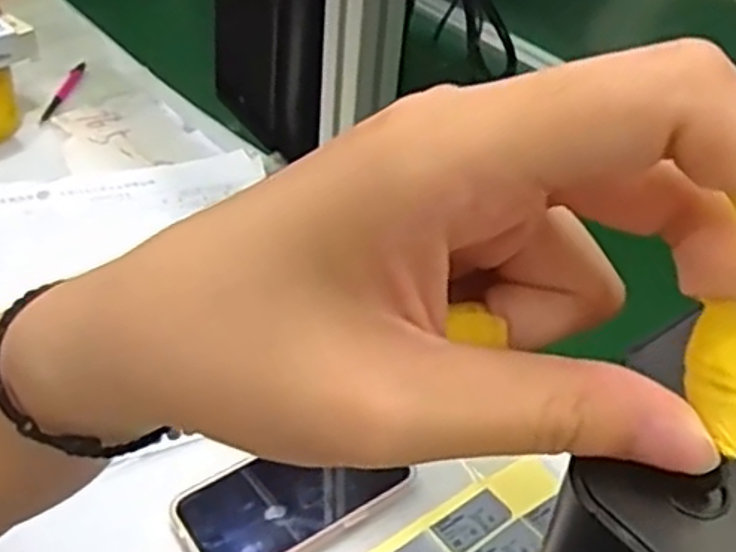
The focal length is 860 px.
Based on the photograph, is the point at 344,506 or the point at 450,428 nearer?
the point at 450,428

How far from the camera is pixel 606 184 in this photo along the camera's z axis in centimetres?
14.7

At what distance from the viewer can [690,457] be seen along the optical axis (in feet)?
0.499

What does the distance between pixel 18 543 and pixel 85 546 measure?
0.044m

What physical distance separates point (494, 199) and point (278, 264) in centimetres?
3.9

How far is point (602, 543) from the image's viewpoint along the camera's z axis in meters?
0.384

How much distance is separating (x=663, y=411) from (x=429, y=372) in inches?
1.64

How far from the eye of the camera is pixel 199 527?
0.523 meters

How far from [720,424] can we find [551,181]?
54 millimetres

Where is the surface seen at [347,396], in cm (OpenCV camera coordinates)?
(-0.4, 2.0, 14.4)

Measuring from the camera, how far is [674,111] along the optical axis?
0.402 ft

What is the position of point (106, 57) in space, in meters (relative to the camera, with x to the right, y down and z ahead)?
(-0.301, -0.252, 0.974)

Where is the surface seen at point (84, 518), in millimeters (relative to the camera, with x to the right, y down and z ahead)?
(-178, 152, 532)

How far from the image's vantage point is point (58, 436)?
0.227m

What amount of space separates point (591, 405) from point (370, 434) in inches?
1.51

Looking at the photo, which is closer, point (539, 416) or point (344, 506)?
point (539, 416)

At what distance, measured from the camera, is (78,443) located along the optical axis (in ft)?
0.751

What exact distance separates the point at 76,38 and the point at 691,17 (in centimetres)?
90.9

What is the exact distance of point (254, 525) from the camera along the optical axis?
0.527 metres

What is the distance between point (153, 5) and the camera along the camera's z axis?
1.316 m
